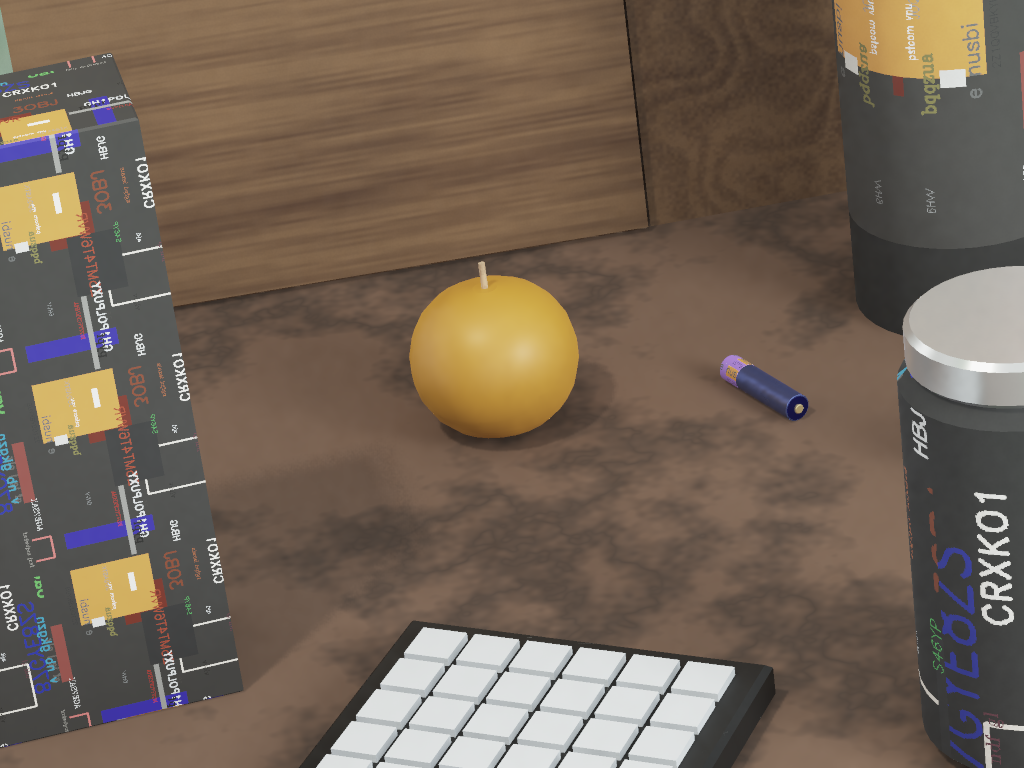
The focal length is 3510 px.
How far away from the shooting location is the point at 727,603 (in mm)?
1199

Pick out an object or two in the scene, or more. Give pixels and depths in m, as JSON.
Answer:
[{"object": "battery", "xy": [764, 387], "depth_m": 1.312}]

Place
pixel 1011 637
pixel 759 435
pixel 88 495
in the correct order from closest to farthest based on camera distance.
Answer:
pixel 1011 637 < pixel 88 495 < pixel 759 435

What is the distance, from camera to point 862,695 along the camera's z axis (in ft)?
3.742

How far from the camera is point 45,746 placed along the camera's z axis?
46.11 inches

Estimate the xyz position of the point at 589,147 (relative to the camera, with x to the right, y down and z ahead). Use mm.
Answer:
(32, -97, 1439)

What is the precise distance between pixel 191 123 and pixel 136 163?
320mm

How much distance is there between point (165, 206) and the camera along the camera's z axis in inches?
56.11

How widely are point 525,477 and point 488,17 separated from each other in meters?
0.215

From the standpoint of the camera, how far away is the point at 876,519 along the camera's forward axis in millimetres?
1237

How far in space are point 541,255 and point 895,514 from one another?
26.8 cm

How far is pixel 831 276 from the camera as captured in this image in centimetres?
140.6

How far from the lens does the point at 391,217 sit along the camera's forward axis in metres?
1.441

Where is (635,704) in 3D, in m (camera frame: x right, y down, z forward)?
(0.039, 0.102, 1.121)

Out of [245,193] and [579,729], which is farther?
[245,193]

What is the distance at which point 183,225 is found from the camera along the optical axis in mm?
1430

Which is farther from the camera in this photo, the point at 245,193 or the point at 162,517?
the point at 245,193

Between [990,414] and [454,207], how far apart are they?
0.457 meters
